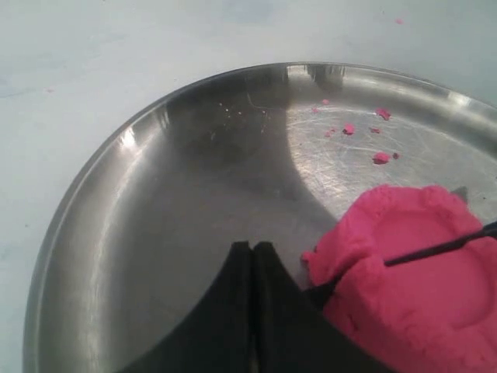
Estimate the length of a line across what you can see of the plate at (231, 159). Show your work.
Physical size ≈ 24.1 cm
Edges: (33, 275), (474, 99)
Apparent size = √((474 - 33)² + (275 - 99)²) = 475 px
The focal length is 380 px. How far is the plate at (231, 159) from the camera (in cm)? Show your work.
Depth = focal length · physical size / apparent size = 380 · 24.1 / 475 = 19.3 cm
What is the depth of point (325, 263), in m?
0.138
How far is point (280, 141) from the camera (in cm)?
20.3
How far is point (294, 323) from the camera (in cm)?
7.4
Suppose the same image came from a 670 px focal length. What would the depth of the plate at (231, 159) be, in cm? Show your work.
Depth = focal length · physical size / apparent size = 670 · 24.1 / 475 = 34.0 cm
